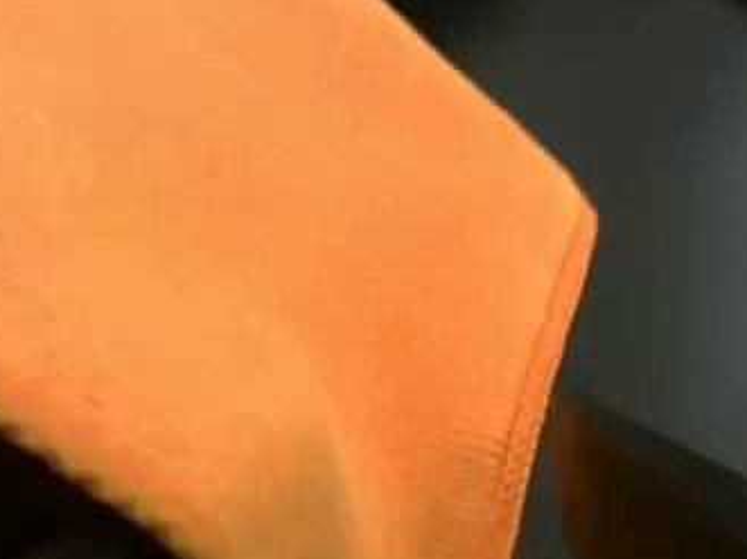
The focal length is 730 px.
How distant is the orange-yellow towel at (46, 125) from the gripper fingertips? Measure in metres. approx. 0.073 m
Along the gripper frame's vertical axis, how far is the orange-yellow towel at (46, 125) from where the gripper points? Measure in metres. up by 0.041 m
